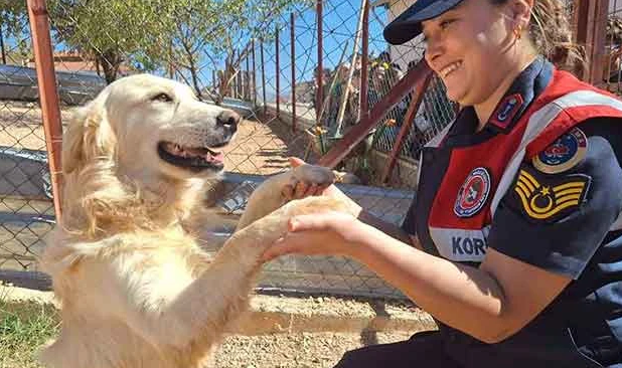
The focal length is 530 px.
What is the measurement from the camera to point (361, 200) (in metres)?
3.67

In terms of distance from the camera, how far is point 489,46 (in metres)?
1.43

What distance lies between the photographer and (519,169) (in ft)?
4.20

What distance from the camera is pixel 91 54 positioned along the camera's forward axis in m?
7.50

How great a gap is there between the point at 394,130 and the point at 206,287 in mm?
5914

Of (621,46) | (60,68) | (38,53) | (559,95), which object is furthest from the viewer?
(60,68)

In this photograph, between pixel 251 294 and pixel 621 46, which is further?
pixel 621 46

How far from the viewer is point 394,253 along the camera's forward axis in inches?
48.1

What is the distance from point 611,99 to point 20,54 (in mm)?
8300

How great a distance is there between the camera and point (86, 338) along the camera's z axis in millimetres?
2015

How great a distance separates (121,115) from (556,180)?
168cm

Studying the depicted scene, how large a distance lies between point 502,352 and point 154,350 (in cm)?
122

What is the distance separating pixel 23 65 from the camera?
7.59m

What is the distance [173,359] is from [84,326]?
1.42ft

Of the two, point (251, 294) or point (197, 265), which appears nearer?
point (251, 294)

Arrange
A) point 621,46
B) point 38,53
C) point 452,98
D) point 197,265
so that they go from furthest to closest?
point 621,46 → point 38,53 → point 197,265 → point 452,98

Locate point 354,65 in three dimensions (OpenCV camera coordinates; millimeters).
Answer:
(537, -1453, 6428)

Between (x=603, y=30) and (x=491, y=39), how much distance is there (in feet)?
5.56

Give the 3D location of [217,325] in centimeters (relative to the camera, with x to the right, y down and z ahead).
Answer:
(-28, 42, 157)

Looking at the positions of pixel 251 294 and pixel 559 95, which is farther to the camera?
pixel 251 294

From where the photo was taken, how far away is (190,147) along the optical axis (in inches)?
85.1

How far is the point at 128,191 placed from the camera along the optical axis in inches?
79.9

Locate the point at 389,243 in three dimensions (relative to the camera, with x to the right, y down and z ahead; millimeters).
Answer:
(181, 139, 1233)
